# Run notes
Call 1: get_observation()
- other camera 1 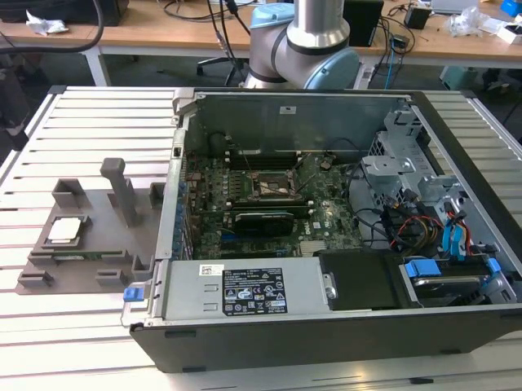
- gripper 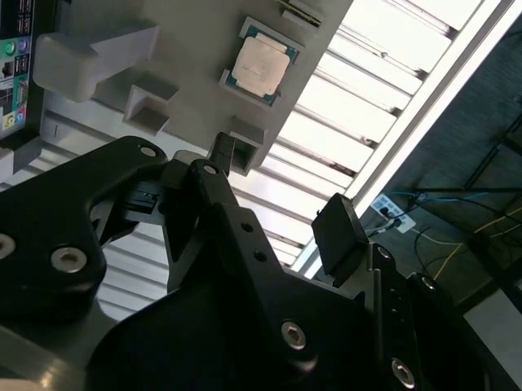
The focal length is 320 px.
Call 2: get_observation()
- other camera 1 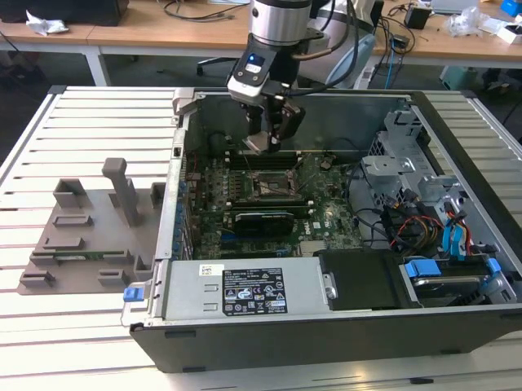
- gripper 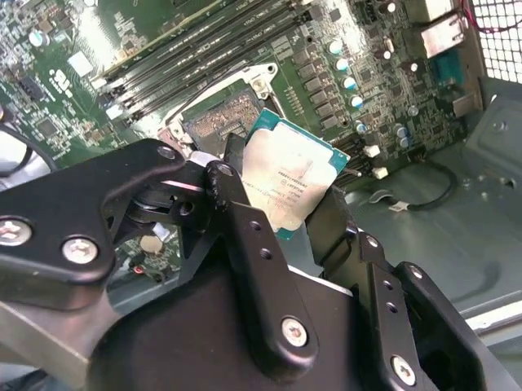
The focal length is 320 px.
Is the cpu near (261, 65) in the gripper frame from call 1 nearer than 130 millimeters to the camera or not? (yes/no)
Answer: No
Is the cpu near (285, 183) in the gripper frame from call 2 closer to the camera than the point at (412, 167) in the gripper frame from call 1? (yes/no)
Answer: Yes
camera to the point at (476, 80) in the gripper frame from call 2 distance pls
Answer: 209 millimeters
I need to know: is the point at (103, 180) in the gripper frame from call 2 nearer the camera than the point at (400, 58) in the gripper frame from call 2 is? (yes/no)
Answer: Yes
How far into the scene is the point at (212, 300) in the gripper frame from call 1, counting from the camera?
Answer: 72 millimeters
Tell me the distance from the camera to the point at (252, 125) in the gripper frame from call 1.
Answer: 328 millimeters
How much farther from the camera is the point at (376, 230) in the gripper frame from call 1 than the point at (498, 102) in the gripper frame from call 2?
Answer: 1227 millimeters
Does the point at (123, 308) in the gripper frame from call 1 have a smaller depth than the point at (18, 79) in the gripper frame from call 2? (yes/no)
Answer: No
